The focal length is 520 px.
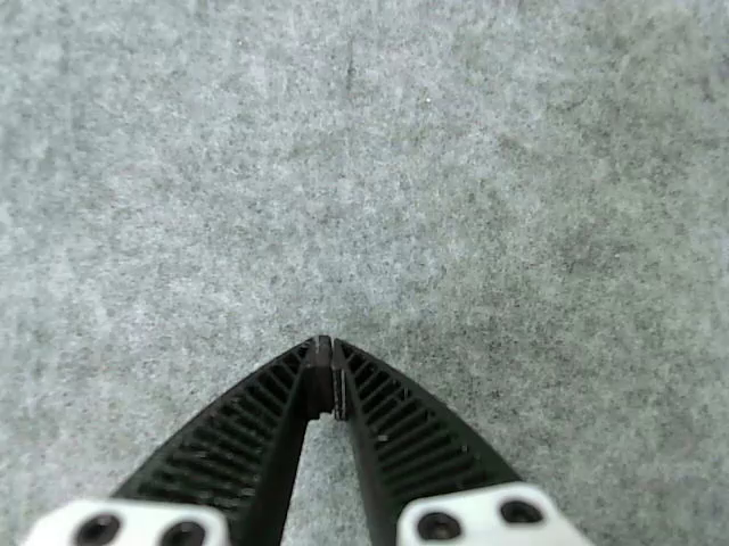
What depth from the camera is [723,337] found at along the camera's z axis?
129mm

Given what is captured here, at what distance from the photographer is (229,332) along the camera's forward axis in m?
0.137

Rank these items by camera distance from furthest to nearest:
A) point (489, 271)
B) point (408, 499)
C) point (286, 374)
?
point (489, 271), point (286, 374), point (408, 499)

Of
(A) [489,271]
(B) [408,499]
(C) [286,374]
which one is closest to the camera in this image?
(B) [408,499]

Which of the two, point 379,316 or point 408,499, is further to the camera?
point 379,316

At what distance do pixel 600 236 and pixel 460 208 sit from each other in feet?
0.119

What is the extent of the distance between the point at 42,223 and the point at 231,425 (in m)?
0.092

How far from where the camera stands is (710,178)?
133mm

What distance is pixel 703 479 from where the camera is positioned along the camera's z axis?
126 millimetres

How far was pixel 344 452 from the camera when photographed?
133mm

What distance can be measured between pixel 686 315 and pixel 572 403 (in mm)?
36

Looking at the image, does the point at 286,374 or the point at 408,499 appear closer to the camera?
the point at 408,499

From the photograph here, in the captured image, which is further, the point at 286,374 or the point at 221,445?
the point at 286,374

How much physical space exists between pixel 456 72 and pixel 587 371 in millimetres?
85

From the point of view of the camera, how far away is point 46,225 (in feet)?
0.471

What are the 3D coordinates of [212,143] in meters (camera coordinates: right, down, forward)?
(-0.038, -0.034, 0.142)

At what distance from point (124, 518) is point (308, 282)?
7.6cm

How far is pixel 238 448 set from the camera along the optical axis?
0.087 meters

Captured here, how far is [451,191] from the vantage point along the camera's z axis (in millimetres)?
137

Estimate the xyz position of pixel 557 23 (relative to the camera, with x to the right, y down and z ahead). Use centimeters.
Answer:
(5.5, -6.5, 14.0)

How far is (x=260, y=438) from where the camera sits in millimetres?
90

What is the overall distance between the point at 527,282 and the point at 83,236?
0.393 ft

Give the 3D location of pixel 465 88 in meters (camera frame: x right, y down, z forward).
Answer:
(0.030, -0.048, 0.139)
